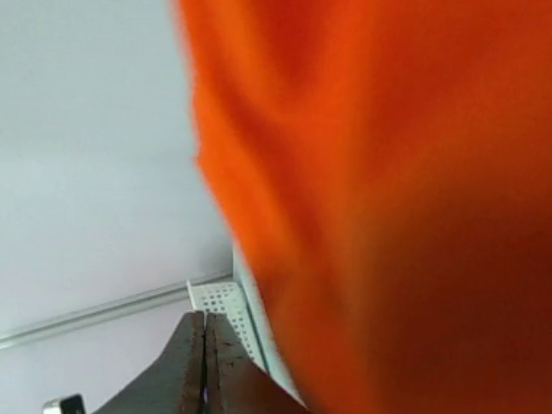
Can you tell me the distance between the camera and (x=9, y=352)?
3.384 ft

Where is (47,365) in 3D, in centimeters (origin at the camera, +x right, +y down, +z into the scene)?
(-44.5, 30.7, 103.6)

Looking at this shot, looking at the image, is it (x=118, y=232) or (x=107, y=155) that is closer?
(x=107, y=155)

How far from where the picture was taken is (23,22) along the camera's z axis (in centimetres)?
38.9

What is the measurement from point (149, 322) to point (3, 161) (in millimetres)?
645

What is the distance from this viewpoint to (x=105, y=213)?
2.279ft

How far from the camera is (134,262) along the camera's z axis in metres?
0.882

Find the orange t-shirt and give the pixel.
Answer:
(438,119)

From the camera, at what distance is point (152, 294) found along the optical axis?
3.509ft

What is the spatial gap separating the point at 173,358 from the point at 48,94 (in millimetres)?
419

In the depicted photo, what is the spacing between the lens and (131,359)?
1069 millimetres

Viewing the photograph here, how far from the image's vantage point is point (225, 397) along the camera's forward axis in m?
0.084

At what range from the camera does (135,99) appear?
1.679ft

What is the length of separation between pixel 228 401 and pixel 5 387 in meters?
1.101

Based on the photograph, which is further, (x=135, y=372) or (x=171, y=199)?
(x=135, y=372)

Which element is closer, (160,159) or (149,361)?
(160,159)

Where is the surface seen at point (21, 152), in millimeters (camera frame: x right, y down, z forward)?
(-243, -53, 519)

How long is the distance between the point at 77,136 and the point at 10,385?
70.5 cm
